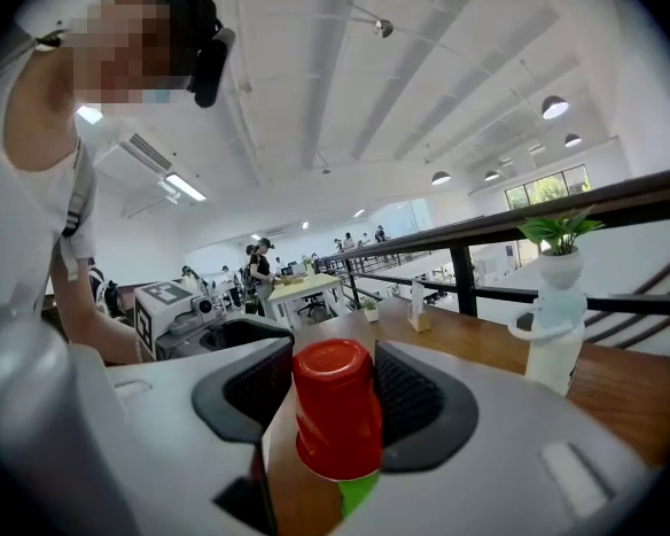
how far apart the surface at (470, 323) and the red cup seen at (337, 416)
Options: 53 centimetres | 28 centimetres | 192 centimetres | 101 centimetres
53 centimetres

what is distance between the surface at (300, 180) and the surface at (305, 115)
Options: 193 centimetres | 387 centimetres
193 centimetres

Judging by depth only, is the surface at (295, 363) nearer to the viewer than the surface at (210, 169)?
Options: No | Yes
Yes

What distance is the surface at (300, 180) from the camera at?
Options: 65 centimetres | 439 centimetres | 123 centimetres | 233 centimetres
439 centimetres

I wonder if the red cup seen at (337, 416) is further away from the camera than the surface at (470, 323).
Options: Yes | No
No

